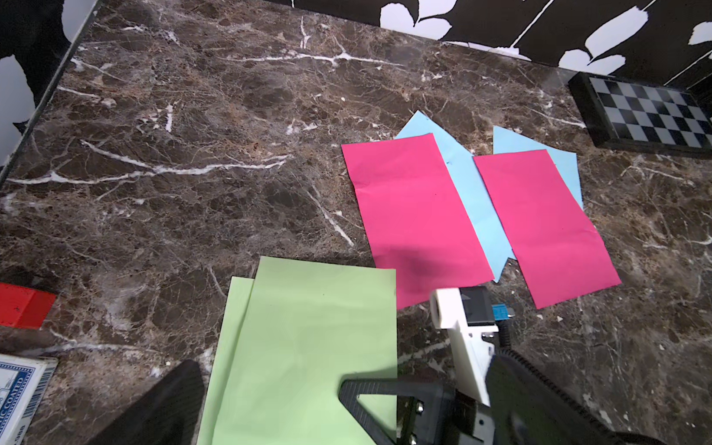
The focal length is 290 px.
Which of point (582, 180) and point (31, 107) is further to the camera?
point (582, 180)

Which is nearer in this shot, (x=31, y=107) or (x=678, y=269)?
(x=31, y=107)

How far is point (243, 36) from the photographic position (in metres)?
0.419

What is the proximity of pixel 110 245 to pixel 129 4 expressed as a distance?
0.342 m

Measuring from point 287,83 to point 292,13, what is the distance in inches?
5.71

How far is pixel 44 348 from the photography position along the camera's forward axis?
244mm

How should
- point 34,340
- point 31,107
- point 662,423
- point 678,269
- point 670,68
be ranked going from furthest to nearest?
point 670,68
point 678,269
point 662,423
point 31,107
point 34,340

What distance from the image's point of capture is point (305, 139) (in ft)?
1.260

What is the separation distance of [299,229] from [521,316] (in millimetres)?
288

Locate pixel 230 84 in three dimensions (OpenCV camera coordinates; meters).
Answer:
(-0.175, -0.179, 0.383)

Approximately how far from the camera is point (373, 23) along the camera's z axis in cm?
53.0

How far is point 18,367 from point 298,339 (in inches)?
8.63

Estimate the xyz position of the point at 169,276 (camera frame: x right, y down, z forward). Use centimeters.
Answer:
(-18.8, 5.0, 28.7)

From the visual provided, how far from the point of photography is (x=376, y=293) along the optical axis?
28.5 centimetres

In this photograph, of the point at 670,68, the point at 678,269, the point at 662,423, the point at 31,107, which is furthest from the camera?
the point at 670,68

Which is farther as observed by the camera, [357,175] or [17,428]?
[357,175]

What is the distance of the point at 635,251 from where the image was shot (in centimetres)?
46.4

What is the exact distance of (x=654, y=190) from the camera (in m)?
0.527

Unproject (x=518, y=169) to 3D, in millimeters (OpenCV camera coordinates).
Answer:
(249, -78, 461)

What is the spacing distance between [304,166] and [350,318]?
18.9 cm

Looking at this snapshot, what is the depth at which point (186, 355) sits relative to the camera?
26.9cm

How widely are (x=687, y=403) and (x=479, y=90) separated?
1.559ft

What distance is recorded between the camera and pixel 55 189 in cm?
28.5
